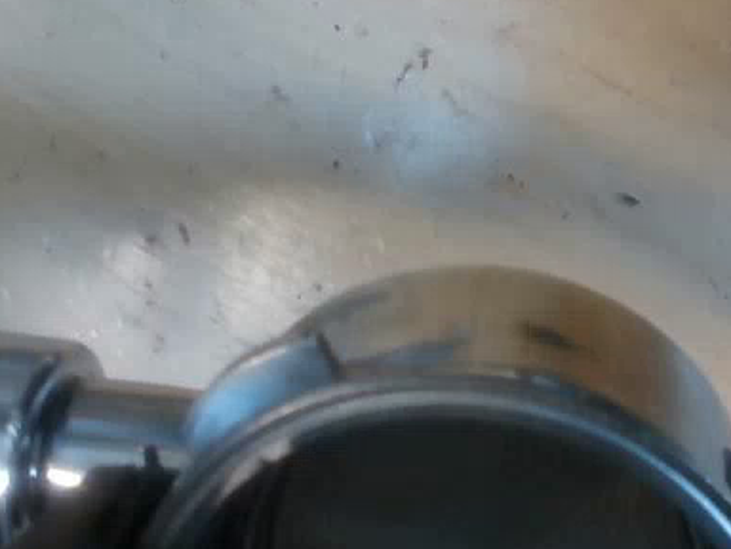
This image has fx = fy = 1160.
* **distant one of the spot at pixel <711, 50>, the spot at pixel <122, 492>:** the spot at pixel <711, 50>
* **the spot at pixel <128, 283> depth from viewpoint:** 26.5 centimetres
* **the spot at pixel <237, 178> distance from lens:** 25.6 centimetres
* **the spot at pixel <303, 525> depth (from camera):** 13.1 centimetres
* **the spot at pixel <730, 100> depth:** 23.4 centimetres
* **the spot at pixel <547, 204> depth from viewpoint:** 24.5 centimetres
